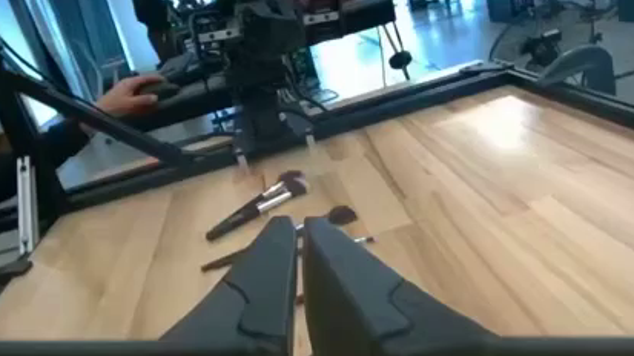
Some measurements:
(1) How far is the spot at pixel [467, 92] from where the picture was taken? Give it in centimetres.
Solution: 77.8
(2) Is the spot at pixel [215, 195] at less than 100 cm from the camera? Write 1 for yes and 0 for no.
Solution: 1
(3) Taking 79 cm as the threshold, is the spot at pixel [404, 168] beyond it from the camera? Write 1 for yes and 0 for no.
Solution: 0
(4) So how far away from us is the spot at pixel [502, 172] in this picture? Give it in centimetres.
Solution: 53.2
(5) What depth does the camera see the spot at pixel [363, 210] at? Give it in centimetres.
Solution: 52.7
